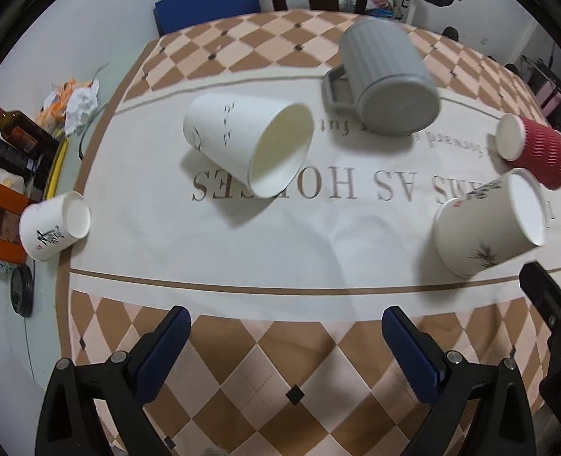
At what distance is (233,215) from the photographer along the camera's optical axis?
0.607 feet

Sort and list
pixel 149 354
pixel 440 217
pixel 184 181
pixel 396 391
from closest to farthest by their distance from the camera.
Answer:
1. pixel 149 354
2. pixel 396 391
3. pixel 440 217
4. pixel 184 181

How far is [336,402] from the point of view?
138mm

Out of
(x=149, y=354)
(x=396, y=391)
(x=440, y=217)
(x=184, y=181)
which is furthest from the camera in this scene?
(x=184, y=181)

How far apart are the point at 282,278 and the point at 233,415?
125mm

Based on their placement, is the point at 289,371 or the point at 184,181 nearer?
the point at 289,371

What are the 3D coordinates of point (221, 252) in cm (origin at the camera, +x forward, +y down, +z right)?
(17.8, 1.9, -4.6)

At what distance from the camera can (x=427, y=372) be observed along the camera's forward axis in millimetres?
58

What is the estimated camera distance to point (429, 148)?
187 mm

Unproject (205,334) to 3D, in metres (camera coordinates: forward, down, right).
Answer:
(0.162, 0.083, -0.060)

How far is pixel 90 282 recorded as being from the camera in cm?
18.2

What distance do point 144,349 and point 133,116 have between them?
294mm

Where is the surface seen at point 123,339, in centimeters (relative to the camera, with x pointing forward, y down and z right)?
(16.4, 10.3, -15.0)

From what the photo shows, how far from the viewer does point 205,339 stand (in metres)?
0.161

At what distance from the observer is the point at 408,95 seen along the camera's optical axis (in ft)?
0.449

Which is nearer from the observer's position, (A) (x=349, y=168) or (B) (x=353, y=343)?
(B) (x=353, y=343)

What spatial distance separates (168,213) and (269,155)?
0.103 metres

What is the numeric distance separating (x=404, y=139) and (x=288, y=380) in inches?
9.27

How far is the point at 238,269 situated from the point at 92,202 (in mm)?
205

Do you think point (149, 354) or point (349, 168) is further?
point (349, 168)

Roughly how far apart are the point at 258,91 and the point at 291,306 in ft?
0.708

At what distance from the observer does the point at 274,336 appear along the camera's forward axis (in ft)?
0.518

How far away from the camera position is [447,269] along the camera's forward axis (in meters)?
0.157
